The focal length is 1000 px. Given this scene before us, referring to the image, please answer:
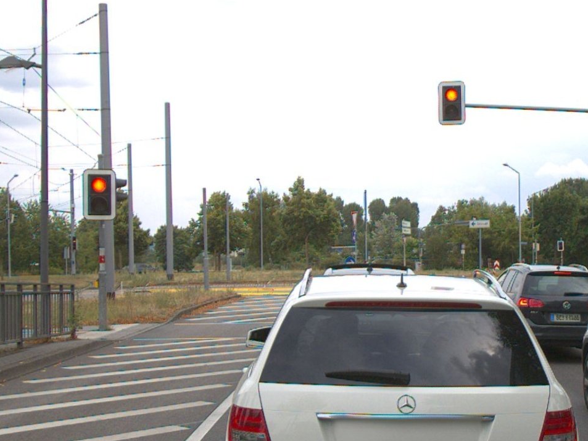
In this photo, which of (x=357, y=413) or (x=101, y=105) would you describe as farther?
(x=101, y=105)

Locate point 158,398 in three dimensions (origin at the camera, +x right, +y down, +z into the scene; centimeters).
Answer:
(-148, 187, 1110)

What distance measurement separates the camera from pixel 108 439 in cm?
864

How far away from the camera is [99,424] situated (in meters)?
9.41

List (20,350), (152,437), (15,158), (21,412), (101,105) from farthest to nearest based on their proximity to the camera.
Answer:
(101,105), (15,158), (20,350), (21,412), (152,437)

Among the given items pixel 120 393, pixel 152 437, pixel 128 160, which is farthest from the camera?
pixel 128 160

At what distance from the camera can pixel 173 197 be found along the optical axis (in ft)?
168

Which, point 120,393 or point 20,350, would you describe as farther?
point 20,350

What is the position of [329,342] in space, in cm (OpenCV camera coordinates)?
(16, 51, 436)

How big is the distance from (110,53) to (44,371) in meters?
18.4

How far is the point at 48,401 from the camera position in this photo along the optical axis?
36.2 feet

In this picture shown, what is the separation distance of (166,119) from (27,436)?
43.2 metres

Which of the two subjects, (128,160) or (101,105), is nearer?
(101,105)

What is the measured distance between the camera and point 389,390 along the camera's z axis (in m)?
4.25

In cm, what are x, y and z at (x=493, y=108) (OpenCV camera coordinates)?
(489, -263, 2426)

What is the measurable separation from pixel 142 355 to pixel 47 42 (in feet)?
17.8

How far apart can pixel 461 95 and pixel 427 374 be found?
20.4m

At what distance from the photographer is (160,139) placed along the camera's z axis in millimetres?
51237

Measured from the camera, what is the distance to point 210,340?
740 inches

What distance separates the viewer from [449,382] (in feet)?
13.8

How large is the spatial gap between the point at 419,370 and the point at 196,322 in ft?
63.3

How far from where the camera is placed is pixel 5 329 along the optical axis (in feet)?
48.7

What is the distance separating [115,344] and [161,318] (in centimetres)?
525
